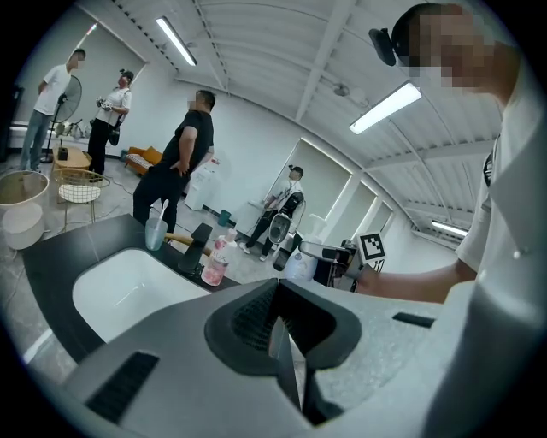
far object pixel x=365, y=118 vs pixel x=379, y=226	Pixel x=379, y=226
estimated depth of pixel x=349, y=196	286cm
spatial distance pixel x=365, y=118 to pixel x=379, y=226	309cm
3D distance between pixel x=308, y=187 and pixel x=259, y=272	206cm
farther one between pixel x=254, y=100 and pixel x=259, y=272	Pixel x=254, y=100
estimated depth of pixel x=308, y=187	285cm
